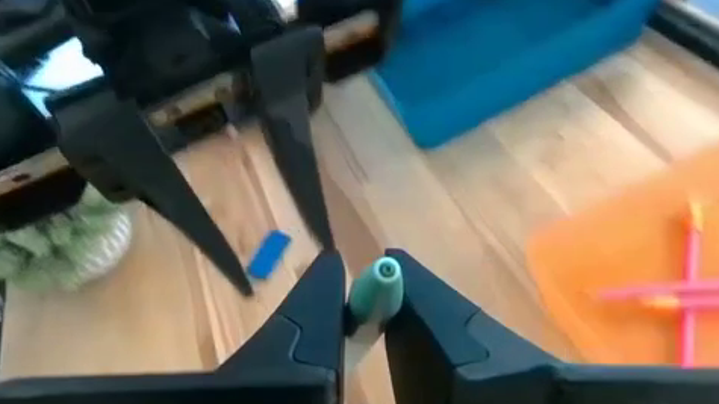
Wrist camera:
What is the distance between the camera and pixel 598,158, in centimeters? 43.1
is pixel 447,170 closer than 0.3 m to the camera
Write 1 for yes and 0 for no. 0
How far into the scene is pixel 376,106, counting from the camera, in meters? 0.534
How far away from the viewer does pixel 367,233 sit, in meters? 0.447
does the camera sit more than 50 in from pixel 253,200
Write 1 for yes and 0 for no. 0
